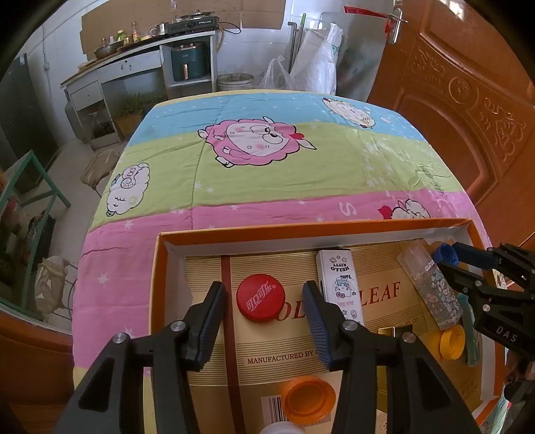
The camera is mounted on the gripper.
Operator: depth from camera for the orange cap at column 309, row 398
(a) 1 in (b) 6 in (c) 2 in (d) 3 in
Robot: d
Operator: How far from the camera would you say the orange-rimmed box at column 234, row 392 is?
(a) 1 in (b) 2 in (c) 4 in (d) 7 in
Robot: c
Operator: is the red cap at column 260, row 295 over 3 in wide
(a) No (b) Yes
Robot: a
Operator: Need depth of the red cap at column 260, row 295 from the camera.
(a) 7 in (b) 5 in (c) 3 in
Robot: b
